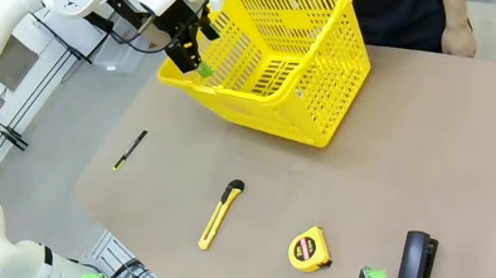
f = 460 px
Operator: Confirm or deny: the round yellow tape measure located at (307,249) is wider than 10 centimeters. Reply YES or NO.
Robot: NO
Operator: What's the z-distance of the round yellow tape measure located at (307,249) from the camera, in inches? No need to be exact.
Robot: The z-distance from the camera to the round yellow tape measure located at (307,249) is 26 inches.
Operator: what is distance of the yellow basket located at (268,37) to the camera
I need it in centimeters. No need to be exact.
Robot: The z-distance from the camera to the yellow basket located at (268,37) is 97 centimeters.
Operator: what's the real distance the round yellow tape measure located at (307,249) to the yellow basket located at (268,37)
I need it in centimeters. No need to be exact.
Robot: Between the round yellow tape measure located at (307,249) and the yellow basket located at (268,37), the distance is 49 centimeters.
